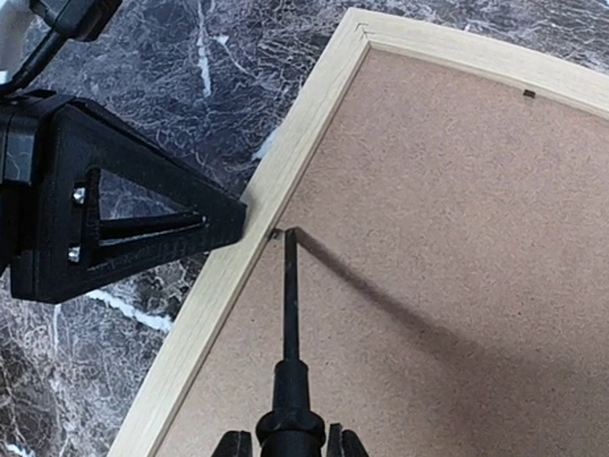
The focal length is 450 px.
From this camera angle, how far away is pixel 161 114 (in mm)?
246

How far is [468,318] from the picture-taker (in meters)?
0.146

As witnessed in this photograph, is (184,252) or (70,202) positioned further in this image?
(184,252)

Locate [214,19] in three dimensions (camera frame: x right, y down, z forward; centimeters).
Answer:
(-5.6, -13.1, 26.0)

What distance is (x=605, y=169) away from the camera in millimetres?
144

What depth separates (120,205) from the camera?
0.236 metres

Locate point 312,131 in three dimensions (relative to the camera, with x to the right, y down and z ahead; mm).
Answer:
(3, -40, 184)

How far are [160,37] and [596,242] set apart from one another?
27.3cm

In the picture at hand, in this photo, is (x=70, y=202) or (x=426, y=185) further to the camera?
(x=426, y=185)

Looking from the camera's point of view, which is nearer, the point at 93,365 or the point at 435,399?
the point at 435,399

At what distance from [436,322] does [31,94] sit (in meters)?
0.172

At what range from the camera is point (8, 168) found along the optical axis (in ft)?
0.357

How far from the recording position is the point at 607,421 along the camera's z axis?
12.0 centimetres

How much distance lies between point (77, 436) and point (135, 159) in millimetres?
157

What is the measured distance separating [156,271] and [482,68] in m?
0.176

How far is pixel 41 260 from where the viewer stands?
133mm

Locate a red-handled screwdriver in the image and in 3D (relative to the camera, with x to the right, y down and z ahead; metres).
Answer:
(288, 300), at (-0.005, 0.022, 0.138)

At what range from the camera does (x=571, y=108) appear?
0.155m
